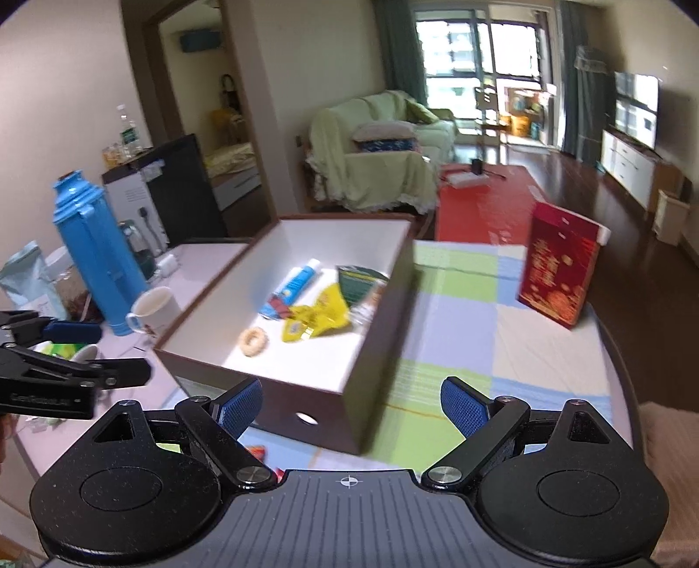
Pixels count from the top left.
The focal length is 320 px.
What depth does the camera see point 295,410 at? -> About 11.8 inches.
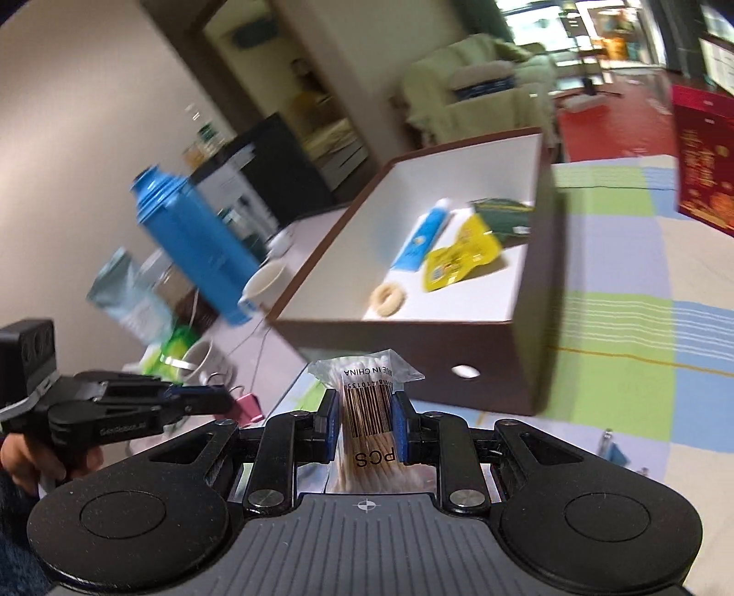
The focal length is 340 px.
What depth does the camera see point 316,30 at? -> About 59.8 inches.
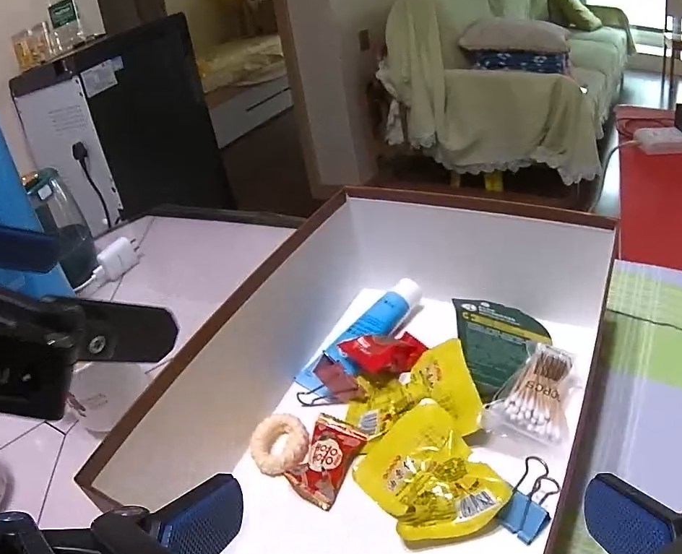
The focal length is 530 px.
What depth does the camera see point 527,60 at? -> About 77.8 inches.
